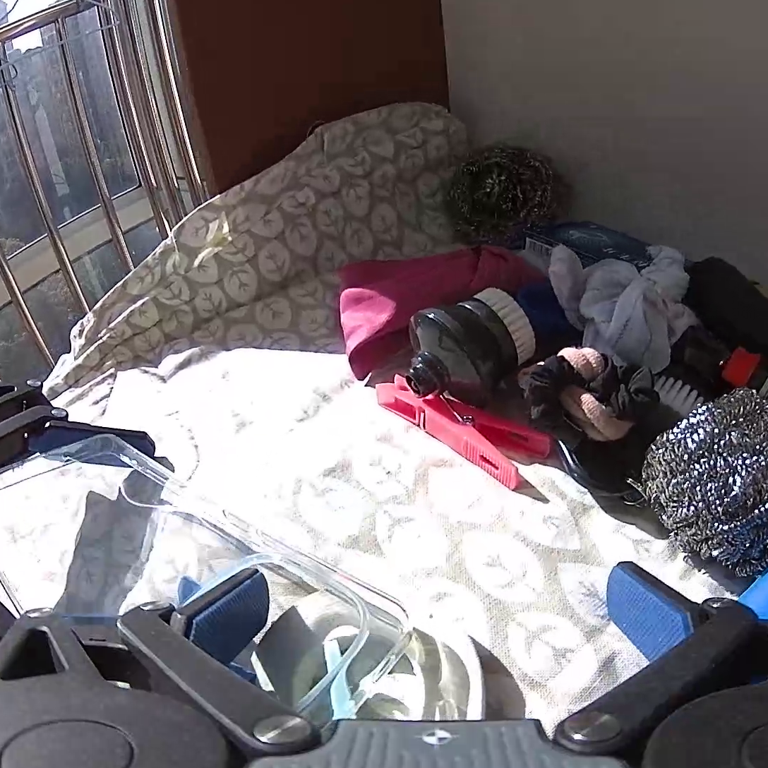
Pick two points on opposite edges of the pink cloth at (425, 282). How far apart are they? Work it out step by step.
True size ~ 7.6 cm
Endpoints: (341, 329), (492, 246)
Size in pixels = sqrt((492 - 341)**2 + (329 - 246)**2) = 172 px
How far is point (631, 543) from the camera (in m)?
0.147
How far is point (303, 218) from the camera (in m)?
0.270
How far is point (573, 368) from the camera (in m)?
0.153
